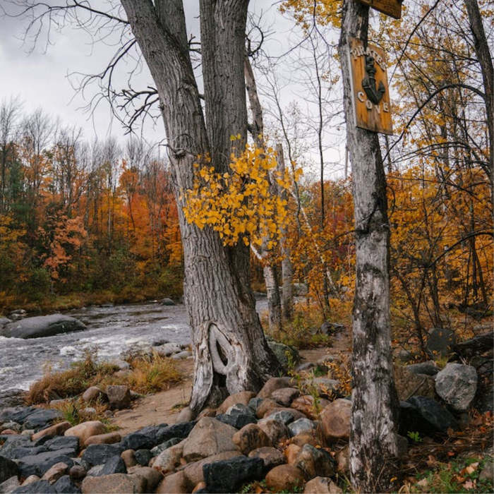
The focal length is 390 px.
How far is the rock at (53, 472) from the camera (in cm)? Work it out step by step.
Opposite edges: (42, 479), (66, 463)
Actual size: about 26.7 cm
Size in the image = sqrt((66 - 42)^2 + (479 - 463)^2) = 29 px
Depth = focal length * actual size / size in the image = 390 * 26.7 / 29 = 359.1 cm
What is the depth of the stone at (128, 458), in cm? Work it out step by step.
Opposite edges: (126, 449), (132, 467)
Actual size: about 17.7 cm
Size in the image = sqrt((132 - 126)^2 + (467 - 449)^2) = 19 px
Depth = focal length * actual size / size in the image = 390 * 17.7 / 19 = 363.3 cm
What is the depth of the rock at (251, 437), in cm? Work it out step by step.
Opposite edges: (235, 444), (265, 432)
Actual size: about 29.2 cm
Size in the image = sqrt((265 - 235)^2 + (444 - 432)^2) = 32 px
Depth = focal length * actual size / size in the image = 390 * 29.2 / 32 = 355.9 cm
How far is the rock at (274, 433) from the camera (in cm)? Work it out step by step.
Opposite edges: (261, 419), (278, 443)
Actual size: about 27.7 cm
Size in the image = sqrt((278 - 261)^2 + (443 - 419)^2) = 29 px
Depth = focal length * actual size / size in the image = 390 * 27.7 / 29 = 372.5 cm
